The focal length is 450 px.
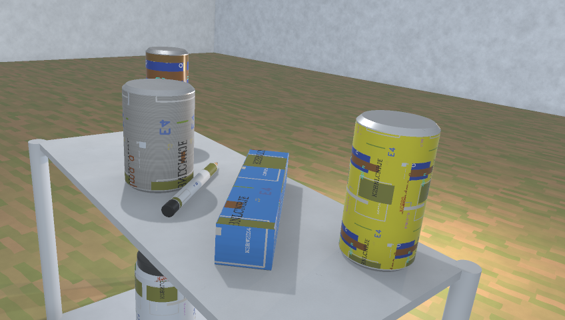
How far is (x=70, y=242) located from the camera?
3.016ft

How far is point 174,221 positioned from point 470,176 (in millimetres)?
1298

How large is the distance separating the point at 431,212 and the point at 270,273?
93.9 cm

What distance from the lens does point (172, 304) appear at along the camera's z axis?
0.612m

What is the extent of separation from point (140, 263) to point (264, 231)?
1.042 feet

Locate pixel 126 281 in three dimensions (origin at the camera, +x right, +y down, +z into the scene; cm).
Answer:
(-27.8, 21.7, 81.1)

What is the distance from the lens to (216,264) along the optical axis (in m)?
0.362

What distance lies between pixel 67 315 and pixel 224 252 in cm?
47.9

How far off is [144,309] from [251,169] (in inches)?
11.40

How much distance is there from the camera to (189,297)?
32.9cm

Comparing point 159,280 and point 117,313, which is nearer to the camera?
point 159,280

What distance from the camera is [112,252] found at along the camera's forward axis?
89.7 centimetres

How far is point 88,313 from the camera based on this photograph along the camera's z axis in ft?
2.332

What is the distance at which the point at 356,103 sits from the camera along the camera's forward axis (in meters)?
2.498

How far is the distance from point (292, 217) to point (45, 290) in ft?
1.447

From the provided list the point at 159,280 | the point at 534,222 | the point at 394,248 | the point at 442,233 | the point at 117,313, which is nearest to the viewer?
the point at 394,248

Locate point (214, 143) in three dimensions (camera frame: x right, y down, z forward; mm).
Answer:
(-98, -24, 661)

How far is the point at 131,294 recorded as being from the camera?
0.765 meters

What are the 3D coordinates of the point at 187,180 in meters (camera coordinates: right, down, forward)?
(-0.104, 0.022, 0.497)

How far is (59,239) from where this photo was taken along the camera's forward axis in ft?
3.035

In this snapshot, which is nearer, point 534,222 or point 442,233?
point 442,233

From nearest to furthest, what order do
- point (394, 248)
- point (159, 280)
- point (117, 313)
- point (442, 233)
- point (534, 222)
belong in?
point (394, 248) < point (159, 280) < point (117, 313) < point (442, 233) < point (534, 222)

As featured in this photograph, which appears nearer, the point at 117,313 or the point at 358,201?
the point at 358,201
